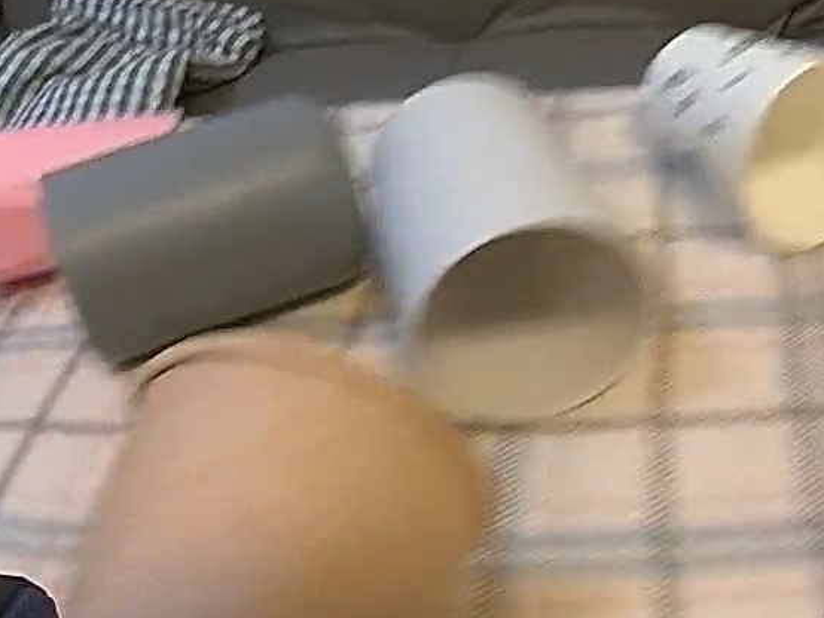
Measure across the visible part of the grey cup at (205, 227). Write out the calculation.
Actual span ≈ 9.7 cm
Edges: (65, 278), (350, 176)
Span in the image = √((350 - 65)² + (278 - 176)²) = 303 px
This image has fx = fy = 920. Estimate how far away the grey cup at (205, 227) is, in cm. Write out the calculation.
Depth = focal length × actual span / span in the image = 920 × 9.7 / 303 = 29.5 cm
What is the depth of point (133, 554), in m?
0.16
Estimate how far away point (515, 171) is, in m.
0.25
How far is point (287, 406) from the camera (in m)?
0.17
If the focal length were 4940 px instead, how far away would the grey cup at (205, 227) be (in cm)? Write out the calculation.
Depth = focal length × actual span / span in the image = 4940 × 9.7 / 303 = 158.1 cm
